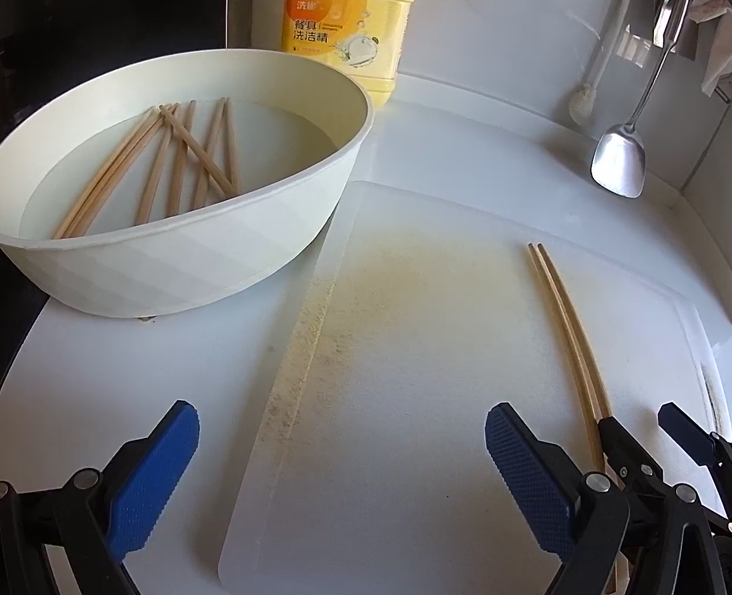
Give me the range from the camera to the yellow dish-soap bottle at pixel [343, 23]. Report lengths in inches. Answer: Roughly 11.7 inches from the viewpoint.
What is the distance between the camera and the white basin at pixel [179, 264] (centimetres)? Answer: 13.6 centimetres.
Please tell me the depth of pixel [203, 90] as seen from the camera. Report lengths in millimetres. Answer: About 294 millimetres from the camera.
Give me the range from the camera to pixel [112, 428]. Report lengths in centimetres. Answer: Roughly 13.2 centimetres.
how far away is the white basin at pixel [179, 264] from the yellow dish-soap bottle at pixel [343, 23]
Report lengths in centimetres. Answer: I'd say 32.3 centimetres.
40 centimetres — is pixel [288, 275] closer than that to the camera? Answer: Yes
